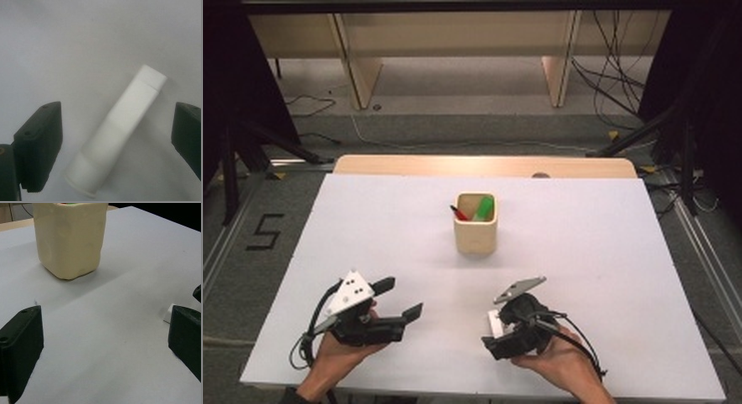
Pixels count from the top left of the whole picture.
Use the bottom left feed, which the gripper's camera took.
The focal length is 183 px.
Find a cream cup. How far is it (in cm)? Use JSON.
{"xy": [70, 238], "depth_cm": 22.9}
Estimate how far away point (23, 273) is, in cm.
29.0
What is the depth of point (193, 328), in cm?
8.1
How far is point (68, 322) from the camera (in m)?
0.225
